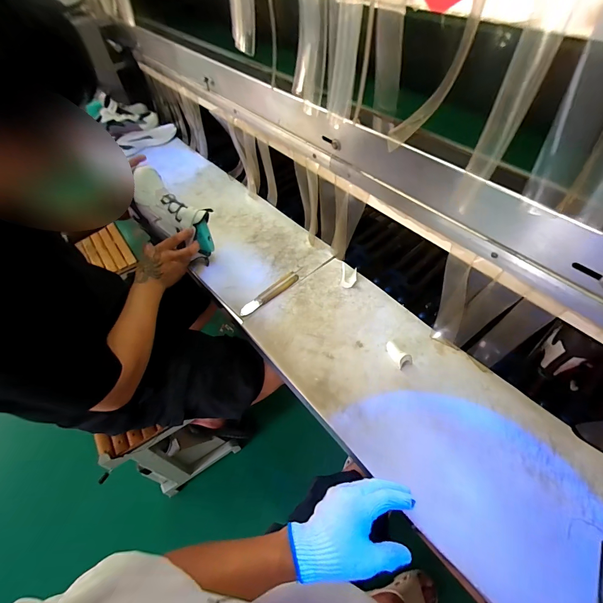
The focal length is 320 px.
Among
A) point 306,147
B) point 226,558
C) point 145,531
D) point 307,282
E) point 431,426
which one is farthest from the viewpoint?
point 145,531

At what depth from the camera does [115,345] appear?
57.8 centimetres

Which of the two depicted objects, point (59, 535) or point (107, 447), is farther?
point (59, 535)

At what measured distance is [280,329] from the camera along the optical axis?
69.7cm

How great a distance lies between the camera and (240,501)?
123.7 centimetres

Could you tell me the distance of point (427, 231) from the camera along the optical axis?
56.6cm

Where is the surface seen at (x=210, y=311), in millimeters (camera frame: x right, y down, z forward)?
(-323, 35, 1153)

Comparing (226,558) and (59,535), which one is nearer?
(226,558)

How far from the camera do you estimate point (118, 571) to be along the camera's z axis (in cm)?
26.0

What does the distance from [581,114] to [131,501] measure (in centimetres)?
139.7

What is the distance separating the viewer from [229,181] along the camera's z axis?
3.489ft

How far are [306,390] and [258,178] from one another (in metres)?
0.673

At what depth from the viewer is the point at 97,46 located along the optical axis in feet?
3.973

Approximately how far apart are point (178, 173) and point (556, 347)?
47.84 inches

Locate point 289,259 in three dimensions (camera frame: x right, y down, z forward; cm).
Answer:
(-3.1, -10.9, 84.0)

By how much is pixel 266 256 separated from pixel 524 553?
2.459 ft

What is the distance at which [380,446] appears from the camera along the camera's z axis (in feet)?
1.799

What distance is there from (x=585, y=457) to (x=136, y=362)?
769 mm

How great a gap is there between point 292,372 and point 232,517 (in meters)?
0.937

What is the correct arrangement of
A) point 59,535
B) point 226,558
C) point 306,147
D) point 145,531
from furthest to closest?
1. point 145,531
2. point 59,535
3. point 306,147
4. point 226,558

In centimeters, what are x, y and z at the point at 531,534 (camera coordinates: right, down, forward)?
(33.8, 34.2, 47.5)

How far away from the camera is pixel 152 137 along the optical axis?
4.093 feet
